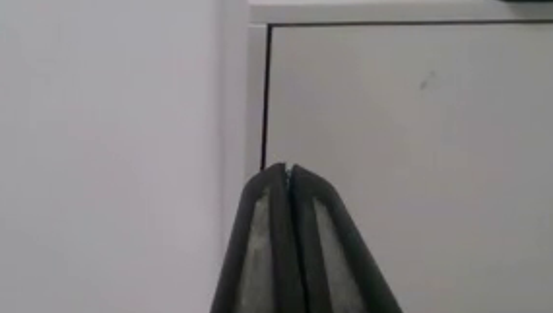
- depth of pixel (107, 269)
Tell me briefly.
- The camera is separated from pixel (107, 269) by 0.695 meters.
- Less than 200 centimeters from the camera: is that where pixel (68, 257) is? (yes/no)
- yes
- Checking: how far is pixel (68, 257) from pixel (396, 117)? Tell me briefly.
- The 3D distance between pixel (68, 257) and pixel (396, 117) comes to 0.474 meters.
